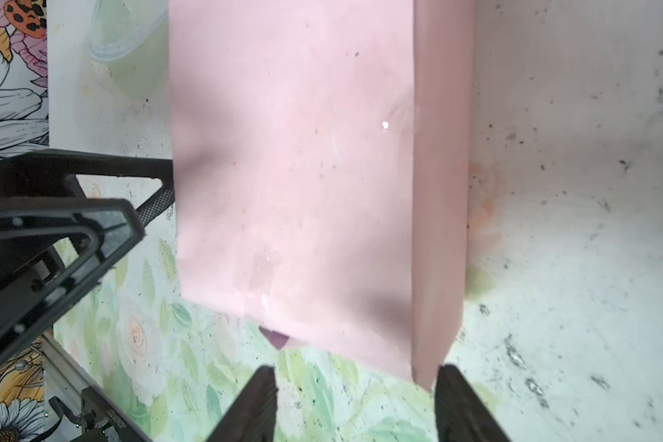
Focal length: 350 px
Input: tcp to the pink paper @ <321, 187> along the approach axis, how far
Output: Around 0.052 m to go.
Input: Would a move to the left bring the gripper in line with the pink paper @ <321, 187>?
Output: yes
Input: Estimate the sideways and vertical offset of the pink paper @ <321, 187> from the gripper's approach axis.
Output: It's 0.011 m to the left and 0.030 m up in the gripper's frame.
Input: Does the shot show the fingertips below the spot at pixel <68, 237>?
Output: Yes.
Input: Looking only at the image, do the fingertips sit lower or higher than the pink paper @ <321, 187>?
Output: The fingertips are lower in the image.
